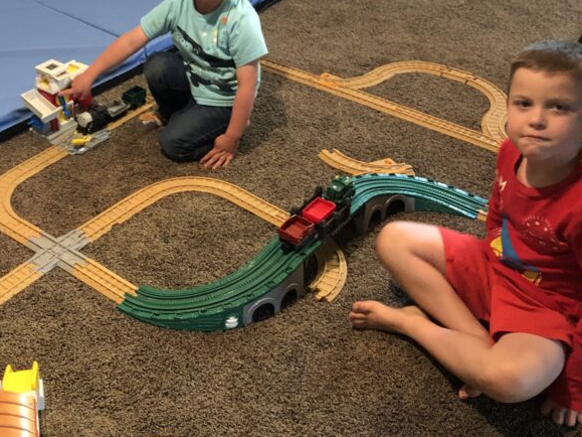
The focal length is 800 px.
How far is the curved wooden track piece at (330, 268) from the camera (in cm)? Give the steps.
Opposite edges: (333, 241), (319, 301)
True size ≈ 13.8 cm
Size in the image = √((333 − 319)² + (301 − 241)²) = 62 px
Depth = focal length × true size / size in the image = 800 × 13.8 / 62 = 178.1 cm
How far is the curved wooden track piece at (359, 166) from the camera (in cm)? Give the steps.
Opposite edges: (319, 158), (414, 173)
True size ≈ 25.7 cm
Size in the image = √((414 − 319)² + (173 − 158)²) = 96 px
Depth = focal length × true size / size in the image = 800 × 25.7 / 96 = 214.2 cm
